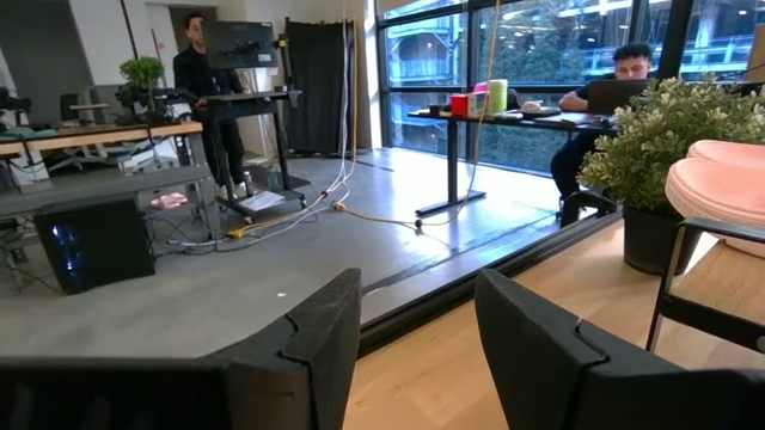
Would the potted plant located at x=684, y=112 come within reach after the fingertips travel 8 in straight toward it?

nope

In this gripper-camera shot, is the light pink soft slide sandal located at x=726, y=148 positioned more than 30 in from the fingertips, measured point to point?

nope

